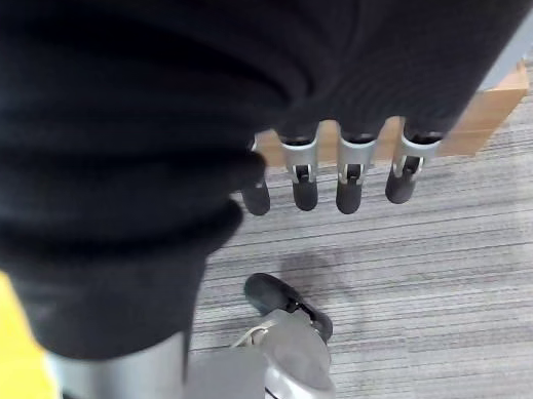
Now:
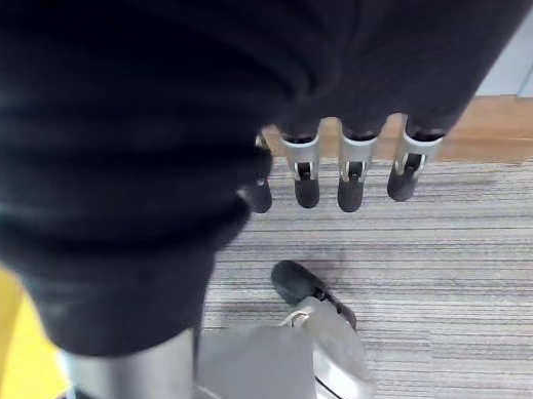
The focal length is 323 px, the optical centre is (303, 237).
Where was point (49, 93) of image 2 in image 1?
on the gripper
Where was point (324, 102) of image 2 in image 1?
on the gripper
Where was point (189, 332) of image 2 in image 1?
on the gripper
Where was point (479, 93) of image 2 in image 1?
hidden
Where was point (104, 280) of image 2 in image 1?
on the gripper
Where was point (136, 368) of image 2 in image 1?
on the gripper
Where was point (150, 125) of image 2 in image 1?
on the gripper
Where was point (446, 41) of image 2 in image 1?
on the gripper
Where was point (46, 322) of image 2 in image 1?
on the gripper
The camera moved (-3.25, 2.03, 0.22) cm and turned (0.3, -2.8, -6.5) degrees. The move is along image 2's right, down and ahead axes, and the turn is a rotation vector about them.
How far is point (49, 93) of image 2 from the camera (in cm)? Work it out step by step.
Same point in image 1: it moves with the camera, so can't triangulate
Depth ≈ 4.5 cm
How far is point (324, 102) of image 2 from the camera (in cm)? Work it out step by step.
Same point in image 1: it moves with the camera, so can't triangulate
Depth ≈ 9.7 cm
